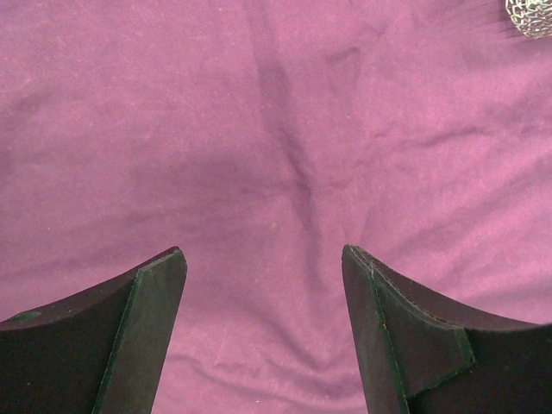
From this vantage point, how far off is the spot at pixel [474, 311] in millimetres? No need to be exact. In this image, the depth of the spot at pixel [474, 311] is roughly 76 mm.
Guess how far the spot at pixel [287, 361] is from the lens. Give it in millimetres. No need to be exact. The depth of the spot at pixel [287, 361] is 254 mm.
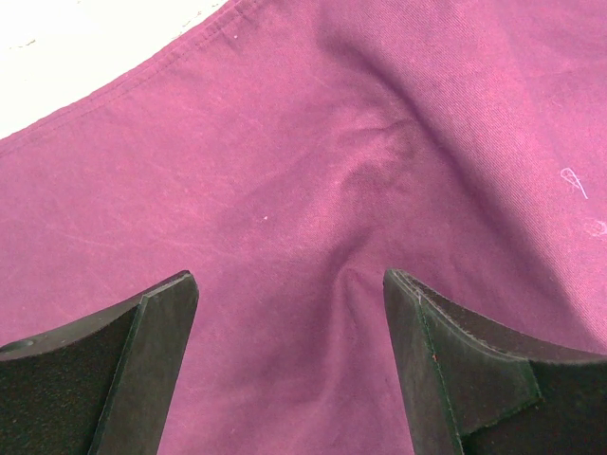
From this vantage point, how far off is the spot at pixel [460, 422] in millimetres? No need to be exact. In this image, the depth of the spot at pixel [460, 422] is roughly 78 mm.
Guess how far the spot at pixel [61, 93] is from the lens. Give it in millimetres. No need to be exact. The depth of the spot at pixel [61, 93] is 243 mm.
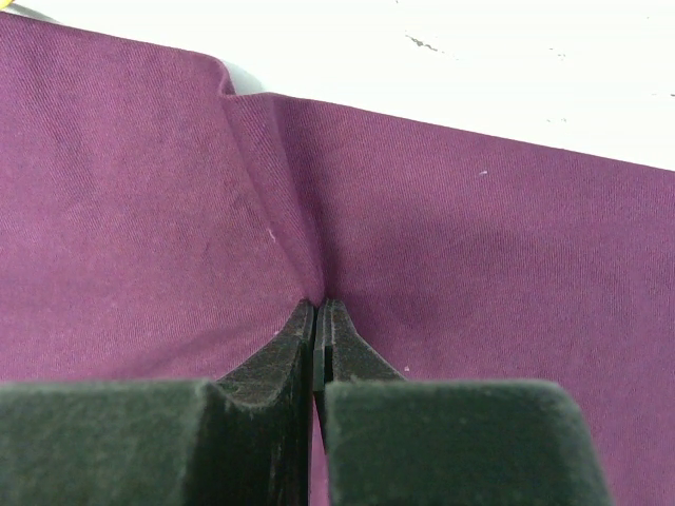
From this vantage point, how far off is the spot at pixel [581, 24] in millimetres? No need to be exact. In this image, the depth of the spot at pixel [581, 24] is roughly 120 mm.
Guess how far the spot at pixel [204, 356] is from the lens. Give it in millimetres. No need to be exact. The depth of the spot at pixel [204, 356] is 156 mm.
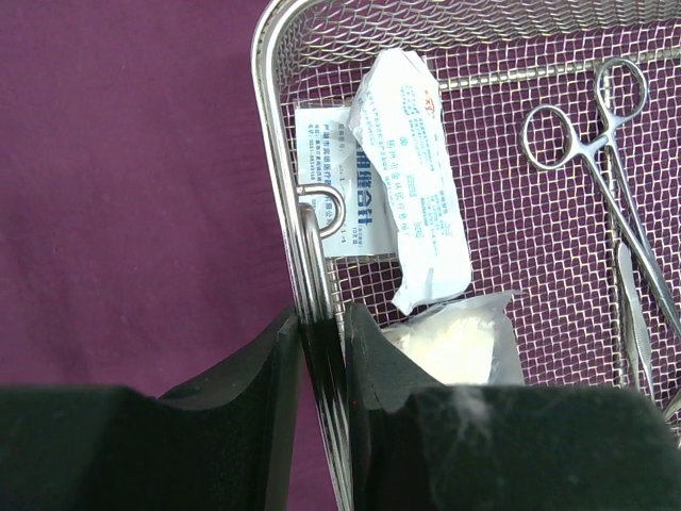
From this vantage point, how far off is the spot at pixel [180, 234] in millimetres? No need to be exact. In this image, the depth of the spot at pixel [180, 234] is roughly 180 mm.
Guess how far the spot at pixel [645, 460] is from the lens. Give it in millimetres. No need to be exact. The depth of the spot at pixel [645, 460] is 30 mm.
